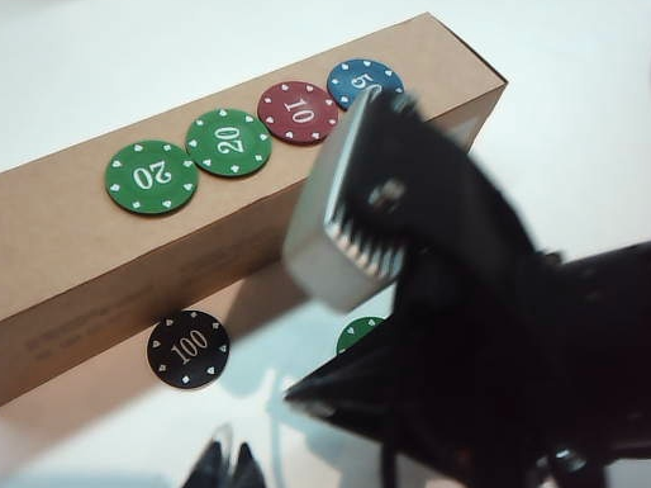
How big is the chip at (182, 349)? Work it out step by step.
Physical size ≈ 3.8 cm
Opposite edges: (147, 349), (228, 349)
Apparent size = 228 − 147 = 81 px
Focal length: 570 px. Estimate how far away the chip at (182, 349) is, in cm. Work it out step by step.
Distance = focal length × physical size / apparent size = 570 × 3.8 / 81 = 26.7 cm
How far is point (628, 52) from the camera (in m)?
0.434
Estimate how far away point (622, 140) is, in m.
0.386
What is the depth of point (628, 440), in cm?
15.5
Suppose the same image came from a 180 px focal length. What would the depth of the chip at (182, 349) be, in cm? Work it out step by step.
Distance = focal length × physical size / apparent size = 180 × 3.8 / 81 = 8.4 cm
